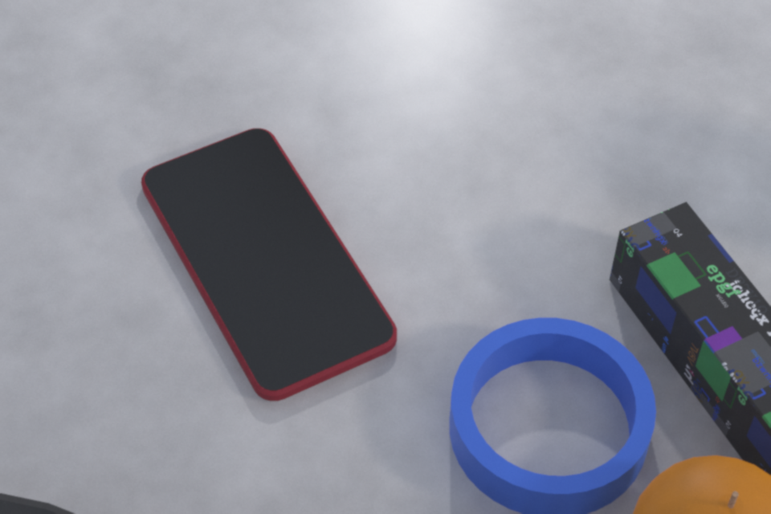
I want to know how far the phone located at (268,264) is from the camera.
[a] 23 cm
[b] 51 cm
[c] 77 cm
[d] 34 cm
c
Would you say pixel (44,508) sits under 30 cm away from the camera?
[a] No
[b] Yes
a
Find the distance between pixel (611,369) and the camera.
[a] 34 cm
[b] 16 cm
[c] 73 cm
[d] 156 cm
c
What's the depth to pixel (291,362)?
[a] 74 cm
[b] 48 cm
a
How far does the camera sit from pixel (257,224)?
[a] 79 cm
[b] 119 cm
a
